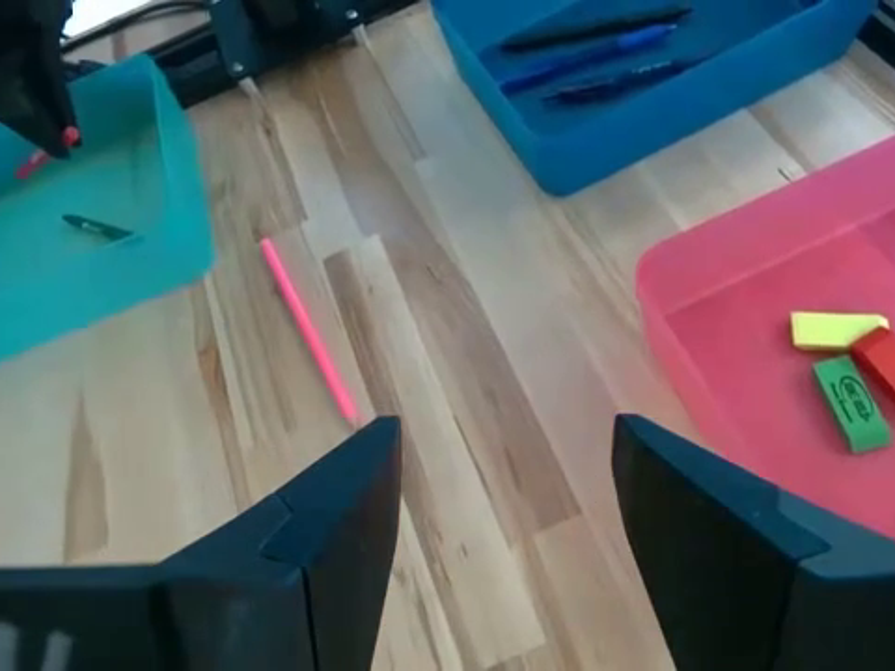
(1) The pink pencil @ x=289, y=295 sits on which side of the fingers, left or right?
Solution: Left, as far as I can tell.
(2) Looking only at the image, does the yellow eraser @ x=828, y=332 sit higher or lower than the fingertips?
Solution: In the image, the yellow eraser @ x=828, y=332 appears higher than the fingertips.
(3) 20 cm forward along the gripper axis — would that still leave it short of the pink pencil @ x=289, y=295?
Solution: yes
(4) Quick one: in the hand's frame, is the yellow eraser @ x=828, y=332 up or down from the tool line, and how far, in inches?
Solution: In the gripper's own frame, the vertical correction needed to align with the yellow eraser @ x=828, y=332 is 2.3 in down.
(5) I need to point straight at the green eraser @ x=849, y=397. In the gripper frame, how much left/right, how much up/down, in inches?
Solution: Aligning the claw with the green eraser @ x=849, y=397 in the gripper's frame takes 7.6 in right and 3.3 in down.
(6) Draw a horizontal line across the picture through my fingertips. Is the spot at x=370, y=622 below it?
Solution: Yes.
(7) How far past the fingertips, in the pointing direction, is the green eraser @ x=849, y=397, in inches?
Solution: Looks like 7.3 in.
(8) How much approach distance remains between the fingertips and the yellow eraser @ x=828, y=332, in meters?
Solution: 0.212 m forward.
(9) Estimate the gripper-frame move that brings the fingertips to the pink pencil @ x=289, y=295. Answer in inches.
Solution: The TCP reaches the pink pencil @ x=289, y=295 after a tool-frame translation of 5.0 in left, 2.6 in down and 12.2 in forward.
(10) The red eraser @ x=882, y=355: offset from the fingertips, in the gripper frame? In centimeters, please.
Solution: The TCP reaches the red eraser @ x=882, y=355 after a tool-frame translation of 21.1 cm right, 6.3 cm down and 19.4 cm forward.
